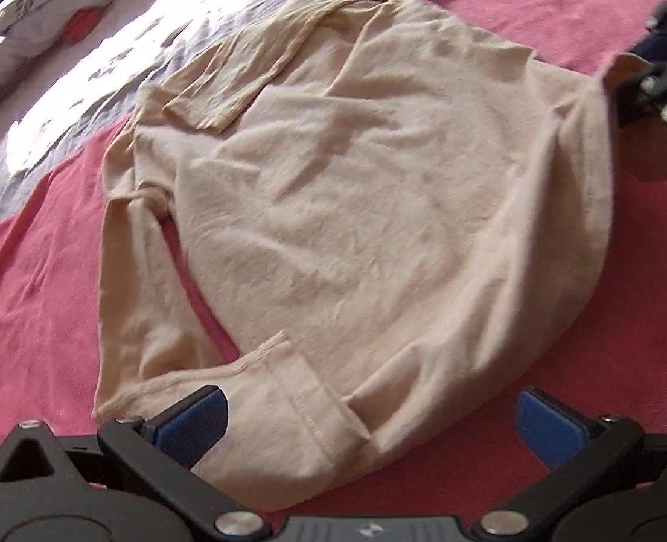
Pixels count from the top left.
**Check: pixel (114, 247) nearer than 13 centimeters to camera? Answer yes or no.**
No.

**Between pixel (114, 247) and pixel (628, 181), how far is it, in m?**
0.343

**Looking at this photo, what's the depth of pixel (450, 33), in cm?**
32.5

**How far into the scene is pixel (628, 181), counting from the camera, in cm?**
22.8

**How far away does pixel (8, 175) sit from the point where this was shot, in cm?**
56.5

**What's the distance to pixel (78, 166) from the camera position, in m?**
0.469

